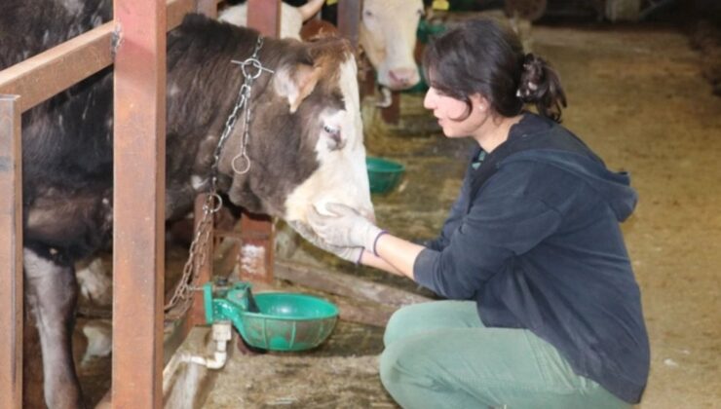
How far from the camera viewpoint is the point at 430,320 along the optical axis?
3.96m

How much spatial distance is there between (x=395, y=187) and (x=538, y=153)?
4.96 metres

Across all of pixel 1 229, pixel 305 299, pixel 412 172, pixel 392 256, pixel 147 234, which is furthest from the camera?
pixel 412 172

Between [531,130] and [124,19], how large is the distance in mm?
1215

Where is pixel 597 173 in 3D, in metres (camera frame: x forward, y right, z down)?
(3.49, 0.66, -0.09)

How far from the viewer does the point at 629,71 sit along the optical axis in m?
15.0

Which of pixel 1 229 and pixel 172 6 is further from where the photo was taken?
pixel 172 6

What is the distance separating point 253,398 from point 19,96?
2719 mm

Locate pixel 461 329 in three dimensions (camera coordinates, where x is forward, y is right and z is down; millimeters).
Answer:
(3723, 299, 371)

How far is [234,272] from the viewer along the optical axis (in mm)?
5949

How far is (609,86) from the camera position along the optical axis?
13.7m

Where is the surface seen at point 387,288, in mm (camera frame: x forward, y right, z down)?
(5887, 126, 395)

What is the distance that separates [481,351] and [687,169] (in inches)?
256

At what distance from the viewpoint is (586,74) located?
47.9 ft

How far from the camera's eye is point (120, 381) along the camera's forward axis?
3199 millimetres

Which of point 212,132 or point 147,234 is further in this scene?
point 212,132

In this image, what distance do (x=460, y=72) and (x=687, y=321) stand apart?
118 inches

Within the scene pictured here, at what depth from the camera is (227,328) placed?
15.5 ft

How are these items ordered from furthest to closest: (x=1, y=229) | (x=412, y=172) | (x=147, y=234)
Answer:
(x=412, y=172) > (x=147, y=234) > (x=1, y=229)

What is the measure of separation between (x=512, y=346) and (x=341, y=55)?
3.97 feet

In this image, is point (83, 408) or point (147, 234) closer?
point (147, 234)

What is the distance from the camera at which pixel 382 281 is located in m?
6.61

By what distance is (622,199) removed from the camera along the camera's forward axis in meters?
3.53
